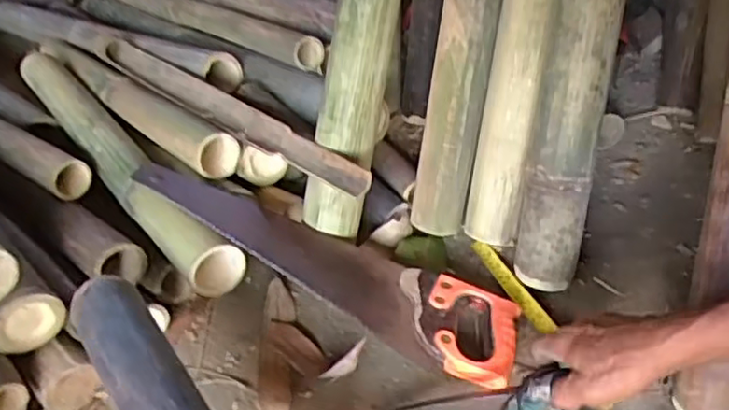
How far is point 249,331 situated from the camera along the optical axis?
0.802 meters

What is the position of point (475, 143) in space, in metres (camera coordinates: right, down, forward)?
(0.140, -0.077, 0.796)

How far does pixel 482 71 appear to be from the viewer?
0.766 metres

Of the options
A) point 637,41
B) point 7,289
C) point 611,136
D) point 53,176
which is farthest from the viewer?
point 637,41

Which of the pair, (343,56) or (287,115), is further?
(287,115)

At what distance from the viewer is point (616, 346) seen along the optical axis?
49.9 centimetres

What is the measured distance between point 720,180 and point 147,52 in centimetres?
90.0

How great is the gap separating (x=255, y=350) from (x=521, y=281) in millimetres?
321

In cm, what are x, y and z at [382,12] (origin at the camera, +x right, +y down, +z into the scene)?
(2.2, -21.7, 73.3)

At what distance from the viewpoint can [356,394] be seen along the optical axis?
70.2 cm

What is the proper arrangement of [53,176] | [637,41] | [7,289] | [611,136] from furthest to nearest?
[637,41], [611,136], [53,176], [7,289]

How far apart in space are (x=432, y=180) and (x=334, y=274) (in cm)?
17.8

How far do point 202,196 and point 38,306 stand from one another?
0.667ft

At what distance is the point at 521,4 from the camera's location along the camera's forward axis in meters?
0.699

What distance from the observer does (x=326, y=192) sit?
0.784 m

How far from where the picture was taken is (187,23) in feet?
4.112

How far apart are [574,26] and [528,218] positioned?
0.216 metres

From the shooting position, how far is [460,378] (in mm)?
668

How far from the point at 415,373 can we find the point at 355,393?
69 mm

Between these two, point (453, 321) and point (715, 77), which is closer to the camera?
point (453, 321)

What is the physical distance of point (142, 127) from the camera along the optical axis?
98.3cm

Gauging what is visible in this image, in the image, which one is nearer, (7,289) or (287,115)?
(7,289)

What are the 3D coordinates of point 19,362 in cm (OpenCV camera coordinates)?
(-36.5, 16.9, 75.2)
